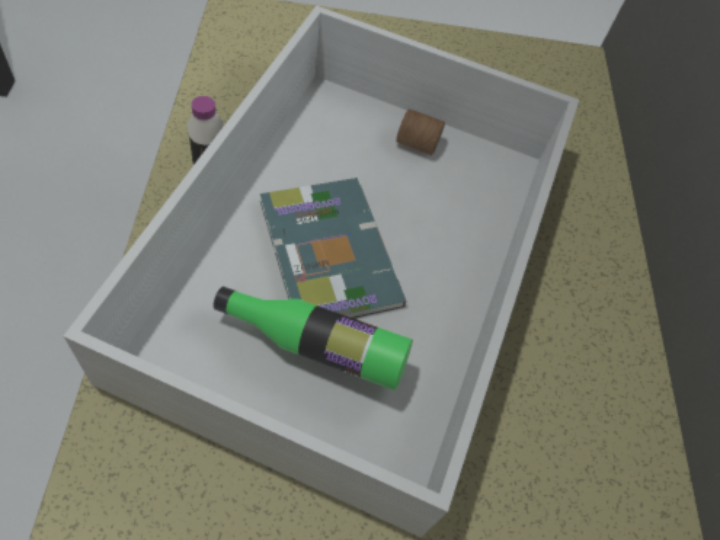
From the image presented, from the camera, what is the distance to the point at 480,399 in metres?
0.64

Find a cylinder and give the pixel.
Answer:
(421,131)

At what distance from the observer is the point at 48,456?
4.457ft

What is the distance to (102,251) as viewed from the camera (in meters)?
1.65

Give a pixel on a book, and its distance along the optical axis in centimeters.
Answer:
(332, 249), 84.0 centimeters

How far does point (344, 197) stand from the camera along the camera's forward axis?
2.918 ft

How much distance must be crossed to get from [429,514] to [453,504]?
105mm

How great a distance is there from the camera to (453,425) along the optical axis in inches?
27.47

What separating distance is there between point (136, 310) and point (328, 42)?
1.655 ft

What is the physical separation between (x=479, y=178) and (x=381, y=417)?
15.89 inches

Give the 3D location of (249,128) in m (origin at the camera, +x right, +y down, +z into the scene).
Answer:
(-0.147, -0.186, 0.852)

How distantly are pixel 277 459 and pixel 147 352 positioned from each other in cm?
20.8

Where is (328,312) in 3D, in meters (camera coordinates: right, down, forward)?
(-0.037, 0.048, 0.727)

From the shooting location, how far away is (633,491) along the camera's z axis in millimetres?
736

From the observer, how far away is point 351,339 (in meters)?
0.70

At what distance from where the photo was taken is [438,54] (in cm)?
92.1

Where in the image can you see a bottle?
(323,335)
